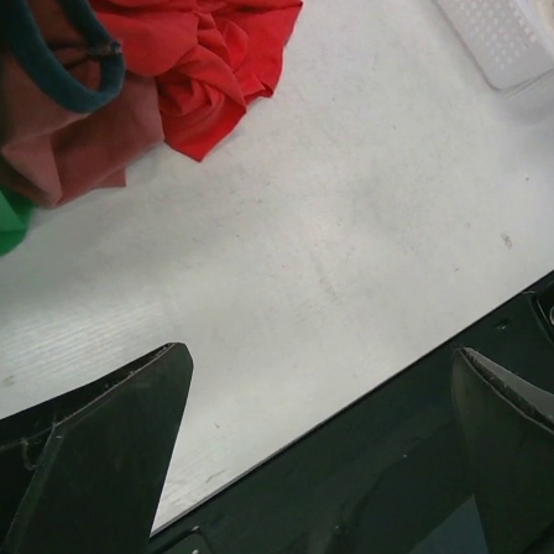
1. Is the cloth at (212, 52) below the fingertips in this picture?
no
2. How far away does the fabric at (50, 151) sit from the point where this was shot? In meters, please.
approx. 0.298 meters
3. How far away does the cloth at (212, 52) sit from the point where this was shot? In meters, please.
approx. 0.366 meters
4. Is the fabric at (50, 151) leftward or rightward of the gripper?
left
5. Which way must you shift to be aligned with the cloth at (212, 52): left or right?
left
